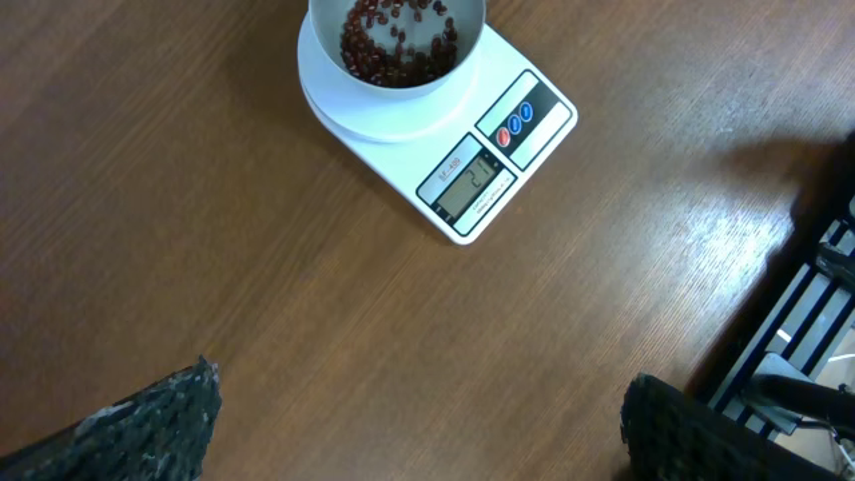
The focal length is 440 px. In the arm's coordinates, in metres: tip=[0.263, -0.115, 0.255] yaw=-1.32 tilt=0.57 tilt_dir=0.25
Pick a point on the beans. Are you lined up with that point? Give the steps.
Beans: at (398, 35)
Spot straight below the gripper: (424, 317)
Error right in the image ≈ -0.024 m
Error up in the image ≈ 0.217 m
Image right, in the arm's axes = (cos(yaw), sin(yaw)) = (cos(-1.32), sin(-1.32)) = (0.248, -0.969)
Image up, in the arm's axes = (-sin(yaw), cos(yaw)) = (0.969, 0.248)
Move = error right · image right + error up · image up = -0.024 · (0.248, -0.969) + 0.217 · (0.969, 0.248) = (0.204, 0.077) m
New position = tip + move = (0.263, -0.115) + (0.204, 0.077) = (0.467, -0.038) m
Length of the move = √(0.204² + 0.077²) = 0.218 m
Lined up (within 0.02 m)? 0.218 ≥ 0.02, so no
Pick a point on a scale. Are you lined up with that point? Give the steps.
Scale: at (497, 159)
Spot straight below the gripper: (424, 317)
Error right in the image ≈ 0.057 m
Error up in the image ≈ 0.130 m
Image right, in the arm's axes = (cos(yaw), sin(yaw)) = (cos(-1.32), sin(-1.32)) = (0.248, -0.969)
Image up, in the arm's axes = (-sin(yaw), cos(yaw)) = (0.969, 0.248)
Move = error right · image right + error up · image up = 0.057 · (0.248, -0.969) + 0.130 · (0.969, 0.248) = (0.140, -0.023) m
New position = tip + move = (0.263, -0.115) + (0.140, -0.023) = (0.403, -0.138) m
Length of the move = √(0.140² + (-0.023)²) = 0.142 m
Lined up (within 0.02 m)? 0.142 ≥ 0.02, so no
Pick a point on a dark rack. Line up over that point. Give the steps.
Dark rack: at (815, 307)
Spot straight below the gripper: (424, 317)
Error right in the image ≈ 0.323 m
Error up in the image ≈ 0.012 m
Image right, in the arm's axes = (cos(yaw), sin(yaw)) = (cos(-1.32), sin(-1.32)) = (0.248, -0.969)
Image up, in the arm's axes = (-sin(yaw), cos(yaw)) = (0.969, 0.248)
Move = error right · image right + error up · image up = 0.323 · (0.248, -0.969) + 0.012 · (0.969, 0.248) = (0.092, -0.310) m
New position = tip + move = (0.263, -0.115) + (0.092, -0.310) = (0.355, -0.425) m
Length of the move = √(0.092² + (-0.310)²) = 0.323 m
Lined up before moving (within 0.02 m)? 0.323 ≥ 0.02, so no
